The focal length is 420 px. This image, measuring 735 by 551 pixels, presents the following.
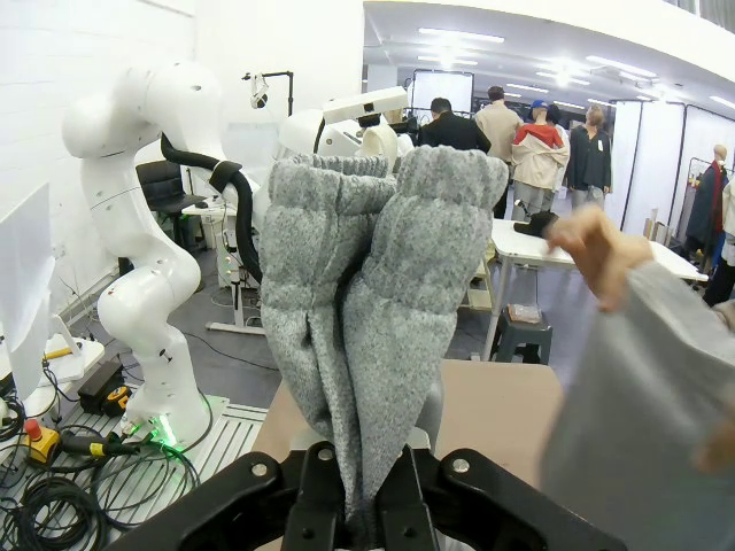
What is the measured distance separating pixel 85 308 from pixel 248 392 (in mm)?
1763

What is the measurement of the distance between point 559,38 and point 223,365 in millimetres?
4672

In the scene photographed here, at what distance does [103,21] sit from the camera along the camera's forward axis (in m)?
2.174

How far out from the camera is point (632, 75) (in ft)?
14.345

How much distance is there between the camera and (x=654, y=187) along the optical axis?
452.8 centimetres

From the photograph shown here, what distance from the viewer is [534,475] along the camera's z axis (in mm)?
602

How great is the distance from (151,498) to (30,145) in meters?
2.508

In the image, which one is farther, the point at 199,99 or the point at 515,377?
the point at 515,377

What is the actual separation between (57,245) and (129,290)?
2563 mm

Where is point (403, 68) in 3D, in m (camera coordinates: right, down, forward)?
(0.568, -3.528, 5.957)

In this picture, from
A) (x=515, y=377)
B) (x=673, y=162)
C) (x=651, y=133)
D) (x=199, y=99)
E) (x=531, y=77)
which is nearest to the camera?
(x=199, y=99)

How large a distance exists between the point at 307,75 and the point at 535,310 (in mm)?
3060

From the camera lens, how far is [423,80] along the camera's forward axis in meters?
5.561

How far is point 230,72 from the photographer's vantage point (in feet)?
11.829

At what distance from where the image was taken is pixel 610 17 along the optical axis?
295.5 cm

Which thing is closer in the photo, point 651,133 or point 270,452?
point 270,452

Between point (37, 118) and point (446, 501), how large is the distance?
302.4 centimetres

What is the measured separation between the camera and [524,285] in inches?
141.18

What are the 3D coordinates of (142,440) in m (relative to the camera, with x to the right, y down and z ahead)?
(-0.465, 0.310, 0.738)

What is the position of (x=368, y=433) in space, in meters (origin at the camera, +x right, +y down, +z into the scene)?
(0.000, 0.032, 0.090)

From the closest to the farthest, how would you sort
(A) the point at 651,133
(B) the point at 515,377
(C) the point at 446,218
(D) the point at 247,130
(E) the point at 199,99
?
1. (C) the point at 446,218
2. (E) the point at 199,99
3. (B) the point at 515,377
4. (D) the point at 247,130
5. (A) the point at 651,133

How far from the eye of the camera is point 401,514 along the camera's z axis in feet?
0.268

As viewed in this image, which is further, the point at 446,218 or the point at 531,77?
the point at 531,77
